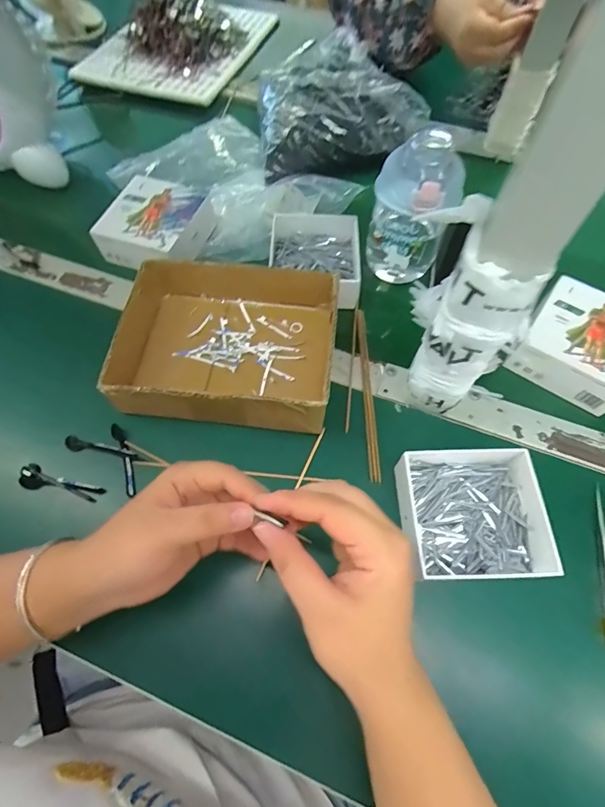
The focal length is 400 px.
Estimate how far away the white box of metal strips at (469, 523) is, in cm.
33.0
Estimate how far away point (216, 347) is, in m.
0.371
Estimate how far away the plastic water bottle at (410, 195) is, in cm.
41.1
